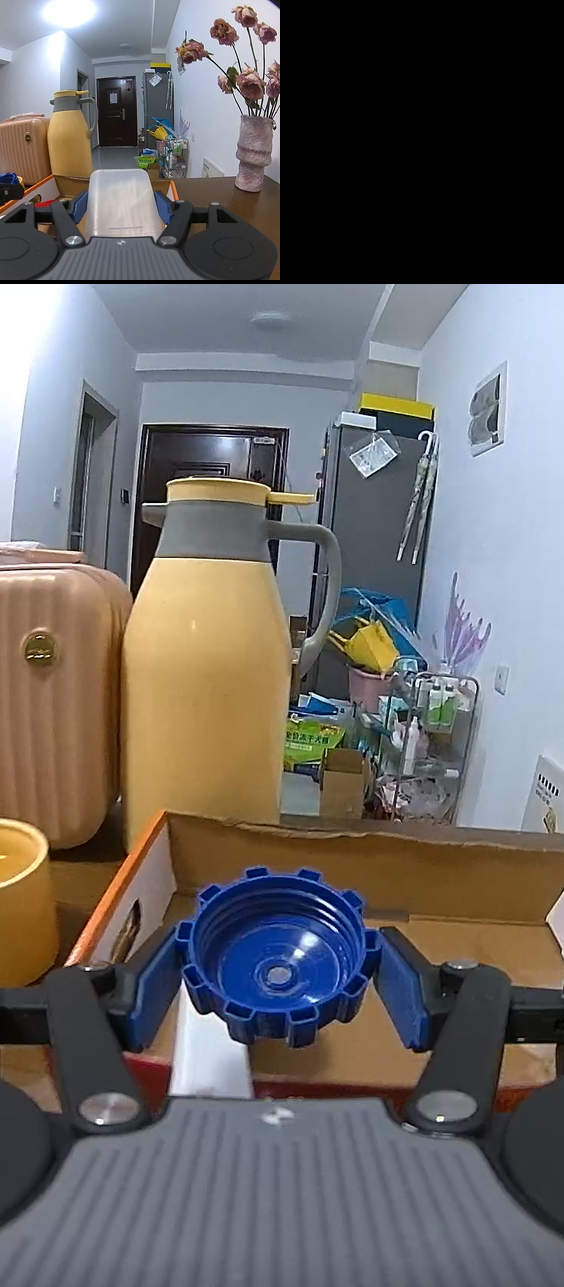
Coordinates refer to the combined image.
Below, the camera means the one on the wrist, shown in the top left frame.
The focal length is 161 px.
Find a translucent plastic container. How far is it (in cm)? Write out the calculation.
Position in the image: (121, 200)
Edge pixels: (87, 206), (156, 204)
Apparent size = sqrt((156 - 87)**2 + (206 - 204)**2) = 69 px
Physical size ~ 5.3 cm
Distance from the camera = focal length * physical size / apparent size = 161 * 5.3 / 69 = 12.4 cm
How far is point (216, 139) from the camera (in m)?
1.136
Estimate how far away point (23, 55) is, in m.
2.400
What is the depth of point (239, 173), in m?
0.437
